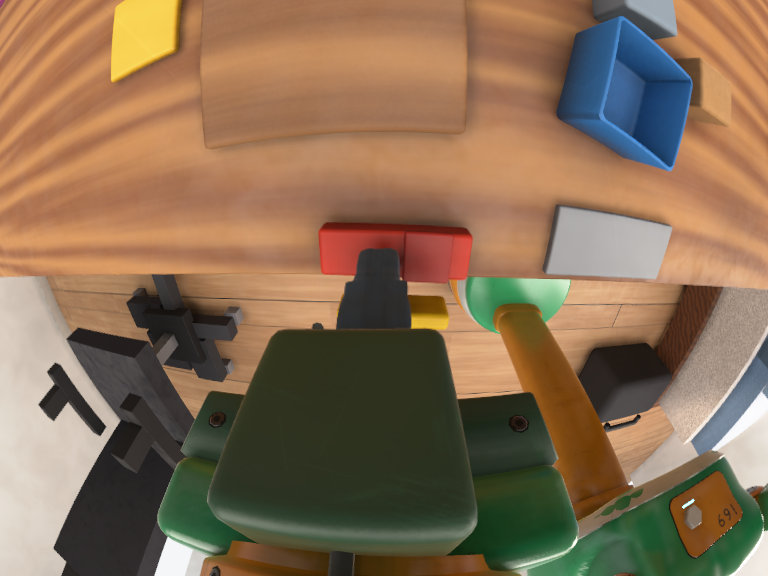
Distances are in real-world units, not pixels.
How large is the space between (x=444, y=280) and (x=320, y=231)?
83 millimetres

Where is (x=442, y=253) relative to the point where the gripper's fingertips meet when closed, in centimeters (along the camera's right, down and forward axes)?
(3.8, -0.6, 0.9)

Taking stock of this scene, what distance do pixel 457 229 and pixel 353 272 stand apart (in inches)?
2.82

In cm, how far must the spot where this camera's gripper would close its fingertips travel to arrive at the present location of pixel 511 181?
10.1

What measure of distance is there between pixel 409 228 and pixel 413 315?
6.0 centimetres

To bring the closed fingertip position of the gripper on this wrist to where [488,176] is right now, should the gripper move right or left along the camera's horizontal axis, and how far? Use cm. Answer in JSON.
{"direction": "right", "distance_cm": 6.9}

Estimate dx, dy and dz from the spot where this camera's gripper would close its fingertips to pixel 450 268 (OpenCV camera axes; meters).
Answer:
(0.045, 0.003, 0.017)

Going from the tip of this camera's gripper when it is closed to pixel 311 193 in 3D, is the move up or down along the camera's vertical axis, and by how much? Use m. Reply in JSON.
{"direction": "up", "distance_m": 0.046}

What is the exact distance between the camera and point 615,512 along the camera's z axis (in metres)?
0.19

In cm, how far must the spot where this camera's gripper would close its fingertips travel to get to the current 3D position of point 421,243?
2.8

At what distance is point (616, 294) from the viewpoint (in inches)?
40.78

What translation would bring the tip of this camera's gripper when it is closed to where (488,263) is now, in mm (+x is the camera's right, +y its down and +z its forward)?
(77, -2, 33)

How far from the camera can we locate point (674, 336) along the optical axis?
100.9 centimetres

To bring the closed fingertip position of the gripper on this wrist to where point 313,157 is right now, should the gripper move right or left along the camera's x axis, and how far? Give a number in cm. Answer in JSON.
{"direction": "left", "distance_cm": 4.1}

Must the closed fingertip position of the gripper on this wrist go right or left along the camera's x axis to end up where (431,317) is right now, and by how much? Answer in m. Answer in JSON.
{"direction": "right", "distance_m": 0.027}

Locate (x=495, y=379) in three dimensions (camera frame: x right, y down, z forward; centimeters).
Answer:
(52.7, 43.2, 129.2)

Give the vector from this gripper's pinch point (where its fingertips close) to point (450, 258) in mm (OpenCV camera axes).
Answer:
(43, -3, 10)

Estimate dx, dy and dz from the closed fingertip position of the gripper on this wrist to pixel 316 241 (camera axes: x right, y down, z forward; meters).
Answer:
(-0.044, -0.017, 0.030)

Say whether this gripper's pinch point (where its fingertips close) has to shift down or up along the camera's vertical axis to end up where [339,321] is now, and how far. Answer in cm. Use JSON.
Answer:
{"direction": "down", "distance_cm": 2.7}

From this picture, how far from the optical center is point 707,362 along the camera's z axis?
780 mm
